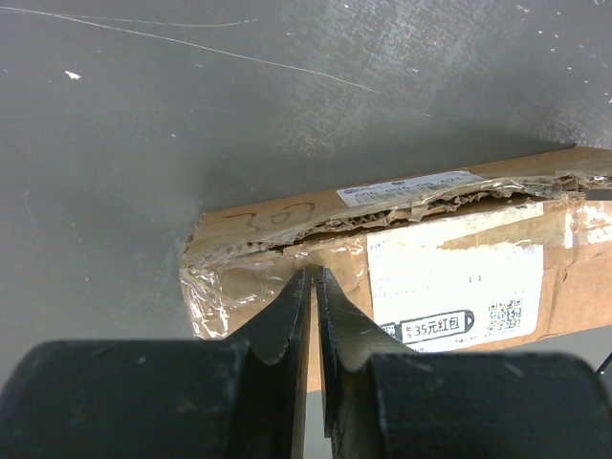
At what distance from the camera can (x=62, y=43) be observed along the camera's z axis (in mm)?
171

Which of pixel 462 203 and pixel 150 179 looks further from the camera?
pixel 150 179

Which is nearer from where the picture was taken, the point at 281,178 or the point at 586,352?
the point at 281,178

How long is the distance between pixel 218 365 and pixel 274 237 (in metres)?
0.115

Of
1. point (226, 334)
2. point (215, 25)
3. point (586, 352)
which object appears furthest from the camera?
point (586, 352)

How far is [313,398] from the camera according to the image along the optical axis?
0.261 m

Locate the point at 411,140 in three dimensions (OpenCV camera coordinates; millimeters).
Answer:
(57, -51, 210)

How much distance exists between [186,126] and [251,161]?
0.120 ft

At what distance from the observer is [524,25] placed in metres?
0.198

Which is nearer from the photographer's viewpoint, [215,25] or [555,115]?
[215,25]

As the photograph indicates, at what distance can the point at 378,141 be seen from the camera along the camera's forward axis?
208 mm

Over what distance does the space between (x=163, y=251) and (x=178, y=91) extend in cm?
8.6

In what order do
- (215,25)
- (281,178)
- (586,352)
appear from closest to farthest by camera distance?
(215,25), (281,178), (586,352)

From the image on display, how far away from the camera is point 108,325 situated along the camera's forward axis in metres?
0.220

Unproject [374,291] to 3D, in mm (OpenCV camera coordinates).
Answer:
(26, 25, 153)

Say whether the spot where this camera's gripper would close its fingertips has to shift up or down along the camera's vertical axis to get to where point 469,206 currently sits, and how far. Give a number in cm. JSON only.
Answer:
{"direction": "up", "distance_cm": 2.9}

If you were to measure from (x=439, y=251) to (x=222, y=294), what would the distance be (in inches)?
3.46

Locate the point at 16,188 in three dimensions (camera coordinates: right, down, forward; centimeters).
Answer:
(-15.0, -2.1, 18.8)

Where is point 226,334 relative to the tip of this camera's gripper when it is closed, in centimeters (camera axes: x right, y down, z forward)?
(-3.5, 2.2, -0.1)

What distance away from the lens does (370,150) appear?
0.209 meters

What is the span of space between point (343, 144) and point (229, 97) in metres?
0.065

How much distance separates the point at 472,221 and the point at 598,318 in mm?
86

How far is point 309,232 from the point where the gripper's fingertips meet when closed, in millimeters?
18

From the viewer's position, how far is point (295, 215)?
0.561 feet

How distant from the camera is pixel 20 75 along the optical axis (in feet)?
0.568

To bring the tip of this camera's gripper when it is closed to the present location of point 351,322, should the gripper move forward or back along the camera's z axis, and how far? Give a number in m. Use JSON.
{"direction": "back", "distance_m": 0.059}

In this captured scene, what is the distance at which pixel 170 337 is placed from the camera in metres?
0.229
